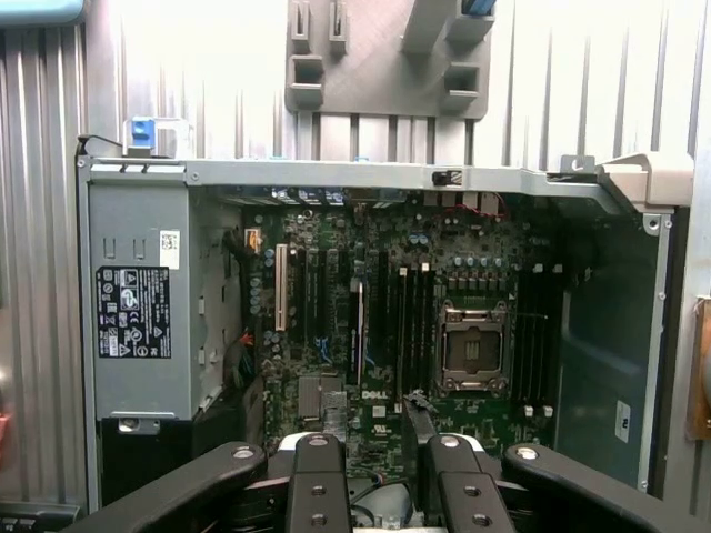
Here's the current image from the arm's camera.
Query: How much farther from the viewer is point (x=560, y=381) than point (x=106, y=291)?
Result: 15.6 cm.
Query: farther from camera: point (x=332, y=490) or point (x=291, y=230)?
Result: Point (x=291, y=230).
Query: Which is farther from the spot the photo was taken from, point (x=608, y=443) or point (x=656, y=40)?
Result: Point (x=656, y=40).
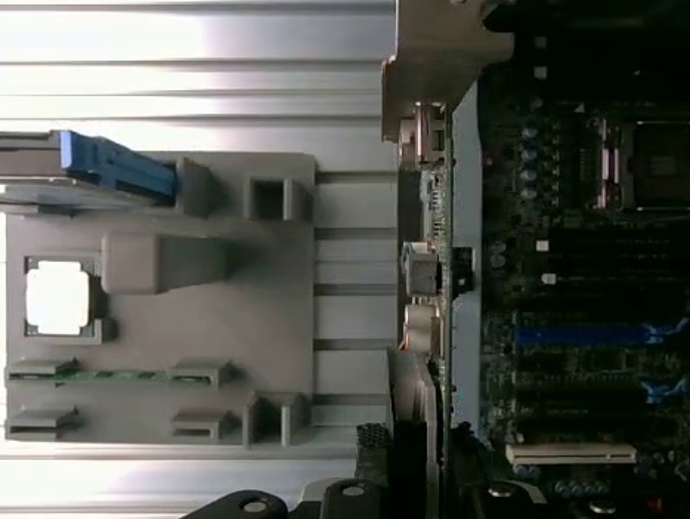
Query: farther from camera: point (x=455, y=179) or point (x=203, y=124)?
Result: Point (x=203, y=124).
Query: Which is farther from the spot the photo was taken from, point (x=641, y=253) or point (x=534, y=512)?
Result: Point (x=641, y=253).
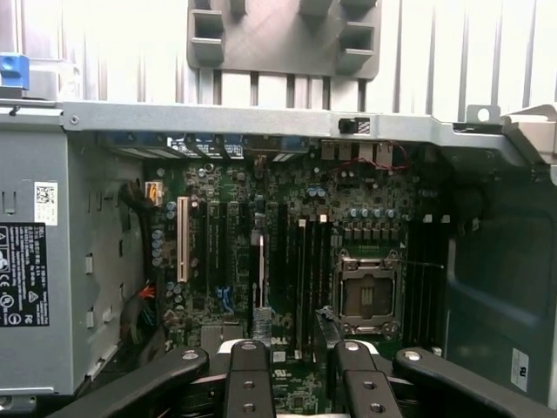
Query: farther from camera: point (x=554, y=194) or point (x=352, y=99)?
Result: Point (x=352, y=99).
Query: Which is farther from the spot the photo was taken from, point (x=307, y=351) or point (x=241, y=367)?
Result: Point (x=307, y=351).
